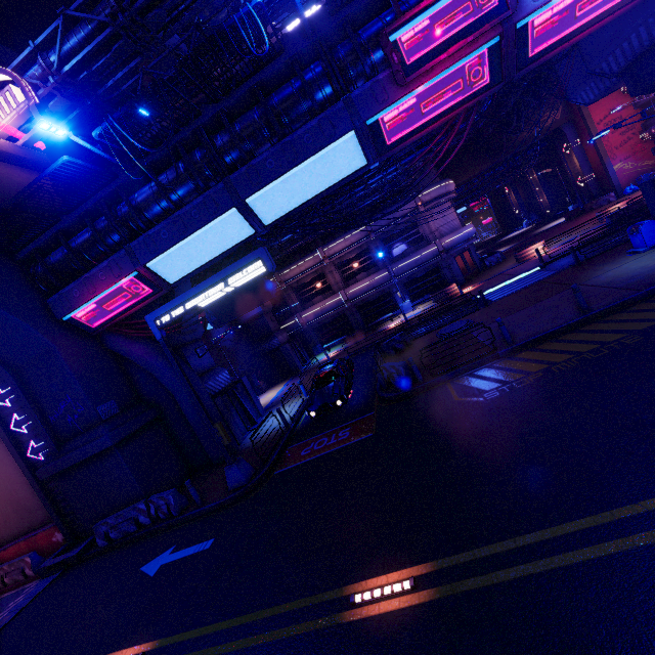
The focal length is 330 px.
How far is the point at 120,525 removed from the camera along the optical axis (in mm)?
13398

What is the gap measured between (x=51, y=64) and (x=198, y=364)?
17434mm

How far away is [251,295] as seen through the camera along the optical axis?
36.7 ft

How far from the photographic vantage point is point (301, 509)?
9.27m

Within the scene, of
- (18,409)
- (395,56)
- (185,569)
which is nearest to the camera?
(185,569)

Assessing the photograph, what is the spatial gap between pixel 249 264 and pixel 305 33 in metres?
7.53

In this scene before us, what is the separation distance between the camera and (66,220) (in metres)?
13.2

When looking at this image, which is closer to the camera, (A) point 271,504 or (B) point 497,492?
(B) point 497,492

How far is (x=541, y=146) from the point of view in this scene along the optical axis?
37.7 metres

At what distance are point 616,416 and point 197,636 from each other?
982 cm

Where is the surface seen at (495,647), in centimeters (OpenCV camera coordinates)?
(215, 408, 418)

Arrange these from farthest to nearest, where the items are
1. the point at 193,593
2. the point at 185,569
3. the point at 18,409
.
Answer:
the point at 18,409
the point at 185,569
the point at 193,593

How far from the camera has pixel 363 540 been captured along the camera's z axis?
698 cm

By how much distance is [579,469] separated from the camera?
19.8 ft

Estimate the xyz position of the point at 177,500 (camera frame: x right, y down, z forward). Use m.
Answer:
(-5.88, 6.80, 12.84)

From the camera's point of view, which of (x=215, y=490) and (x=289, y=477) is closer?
(x=289, y=477)

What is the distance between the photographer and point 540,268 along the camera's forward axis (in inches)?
862

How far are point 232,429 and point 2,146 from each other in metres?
17.5

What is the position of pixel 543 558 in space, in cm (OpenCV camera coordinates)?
(323, 345, 489)

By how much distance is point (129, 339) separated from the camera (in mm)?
16109

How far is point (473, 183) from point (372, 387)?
34452 millimetres

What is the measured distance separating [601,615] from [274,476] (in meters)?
9.93

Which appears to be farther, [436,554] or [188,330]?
[188,330]
